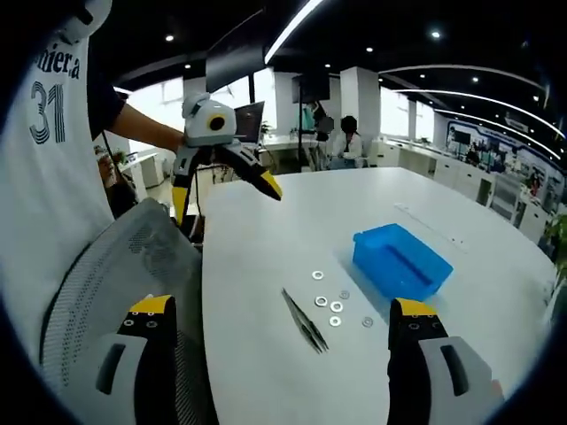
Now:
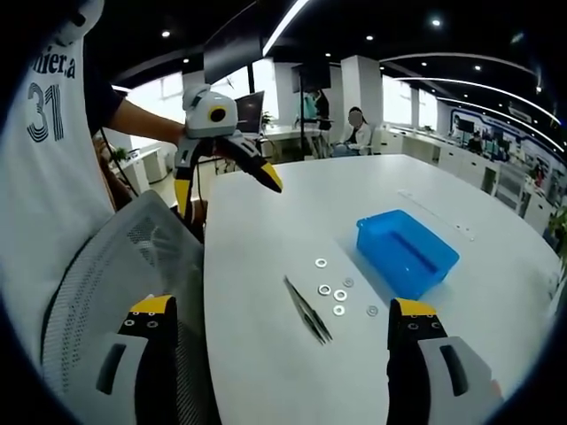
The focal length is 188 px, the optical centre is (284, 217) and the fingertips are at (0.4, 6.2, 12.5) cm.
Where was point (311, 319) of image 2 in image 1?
[309, 330]
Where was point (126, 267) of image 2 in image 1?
[124, 275]
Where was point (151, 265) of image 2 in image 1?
[149, 272]
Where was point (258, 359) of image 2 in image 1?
[256, 368]
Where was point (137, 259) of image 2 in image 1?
[136, 266]
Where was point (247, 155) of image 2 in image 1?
[246, 163]
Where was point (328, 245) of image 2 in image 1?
[324, 258]
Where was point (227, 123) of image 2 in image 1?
[226, 132]
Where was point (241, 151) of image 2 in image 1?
[240, 160]
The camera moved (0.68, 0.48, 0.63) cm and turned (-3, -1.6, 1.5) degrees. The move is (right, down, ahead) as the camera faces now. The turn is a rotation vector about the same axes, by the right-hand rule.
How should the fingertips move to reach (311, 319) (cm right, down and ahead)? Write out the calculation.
In image 1: (309, 330)
Lens distortion: too large to triangulate
Depth by eye ≈ 21.7 cm
Right of the camera ≈ 3.5 cm
Down from the camera ≈ 13.3 cm
From the fingertips = (right, down, depth) - fingertips = (3.5, 13.3, 21.7) - (0.4, 6.2, 12.5) = (3.1, 7.1, 9.2) cm
Would the fingertips close on that exact spot? no
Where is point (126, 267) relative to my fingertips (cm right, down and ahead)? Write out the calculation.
In image 1: (124, 275)
Lens distortion: too large to triangulate
Depth by eye ≈ 17.6 cm
Right of the camera ≈ -20.9 cm
Down from the camera ≈ 6.7 cm
From the fingertips = (right, down, depth) - fingertips = (-20.9, 6.7, 17.6) - (0.4, 6.2, 12.5) = (-21.3, 0.5, 5.1) cm
Would the fingertips close on that exact spot? no
